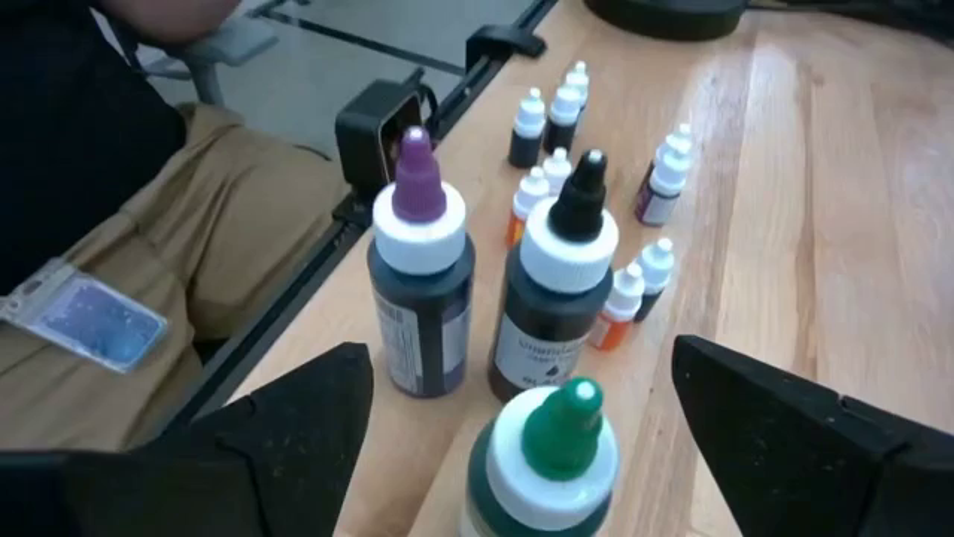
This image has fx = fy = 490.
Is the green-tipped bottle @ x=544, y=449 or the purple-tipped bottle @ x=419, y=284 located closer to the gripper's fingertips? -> green-tipped bottle
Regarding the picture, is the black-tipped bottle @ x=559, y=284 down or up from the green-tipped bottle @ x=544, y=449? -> up
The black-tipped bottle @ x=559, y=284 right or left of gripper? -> right
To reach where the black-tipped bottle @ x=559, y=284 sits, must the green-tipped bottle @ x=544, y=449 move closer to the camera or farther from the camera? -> farther
